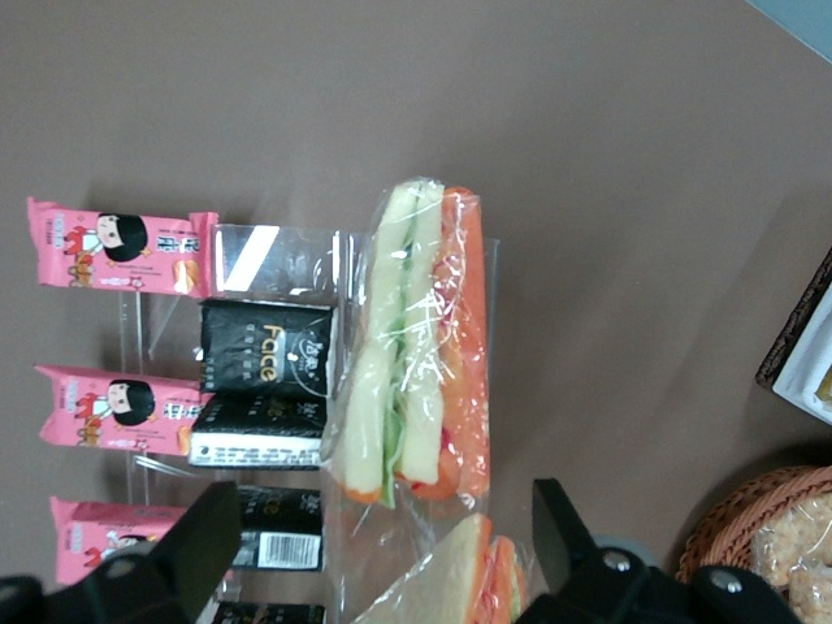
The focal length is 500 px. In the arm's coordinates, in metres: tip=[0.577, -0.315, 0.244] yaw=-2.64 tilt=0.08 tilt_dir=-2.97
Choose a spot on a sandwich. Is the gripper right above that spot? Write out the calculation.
Sandwich: at (414, 425)
Where the gripper would land: (389, 425)
Error right in the picture ≈ 0.010 m
Error up in the picture ≈ -0.001 m
Picture right, in the arm's axes = (cos(yaw), sin(yaw)) = (cos(-2.64), sin(-2.64)) = (-0.877, -0.481)
Picture up, in the arm's axes = (-sin(yaw), cos(yaw)) = (0.481, -0.877)
Move = error right × picture right + error up × picture up = 0.010 × (-0.877, -0.481) + (-0.001) × (0.481, -0.877) = (-0.009, -0.004) m
Goal = tip + move = (0.577, -0.315) + (-0.009, -0.004) = (0.568, -0.319) m
Distance to move = √((-0.009)² + (-0.004)²) = 0.010 m
Lined up (within 0.02 m)? 0.010 < 0.02, so yes
